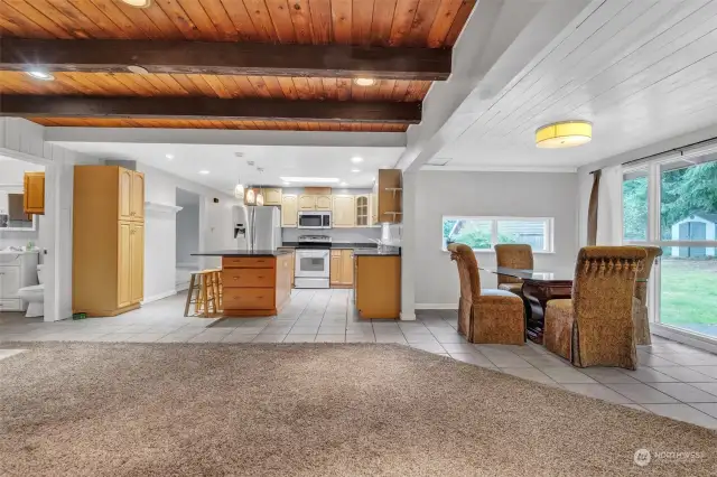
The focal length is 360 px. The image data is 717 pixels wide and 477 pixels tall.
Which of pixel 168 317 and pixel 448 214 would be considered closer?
pixel 168 317

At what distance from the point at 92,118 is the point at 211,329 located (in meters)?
2.53

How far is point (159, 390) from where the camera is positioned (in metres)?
2.40

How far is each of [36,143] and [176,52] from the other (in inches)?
116

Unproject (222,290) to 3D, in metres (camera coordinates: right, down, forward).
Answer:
(-1.80, 0.69, 4.79)

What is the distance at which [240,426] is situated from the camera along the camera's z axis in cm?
194

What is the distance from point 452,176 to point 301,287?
3795 millimetres

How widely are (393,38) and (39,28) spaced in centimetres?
226

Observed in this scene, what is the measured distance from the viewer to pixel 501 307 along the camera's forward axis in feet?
11.8

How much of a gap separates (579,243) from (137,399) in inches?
230

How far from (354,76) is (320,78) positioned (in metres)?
0.66

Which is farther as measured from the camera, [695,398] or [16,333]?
[16,333]

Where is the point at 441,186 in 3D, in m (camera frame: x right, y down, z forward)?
(1.29, -0.81, 5.63)

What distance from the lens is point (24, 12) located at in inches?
84.4

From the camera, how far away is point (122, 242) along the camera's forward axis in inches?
185

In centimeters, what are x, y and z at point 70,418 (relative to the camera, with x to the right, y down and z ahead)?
(-161, 100, 203)

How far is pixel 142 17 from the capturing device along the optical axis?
2.18 m

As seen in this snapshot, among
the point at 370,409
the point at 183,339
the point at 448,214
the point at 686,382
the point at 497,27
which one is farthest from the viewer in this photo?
the point at 448,214

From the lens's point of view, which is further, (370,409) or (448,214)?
(448,214)

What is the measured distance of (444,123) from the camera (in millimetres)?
2818

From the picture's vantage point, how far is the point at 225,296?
188 inches

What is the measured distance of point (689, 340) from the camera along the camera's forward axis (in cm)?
370

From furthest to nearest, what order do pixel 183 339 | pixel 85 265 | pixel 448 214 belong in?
pixel 448 214 > pixel 85 265 > pixel 183 339
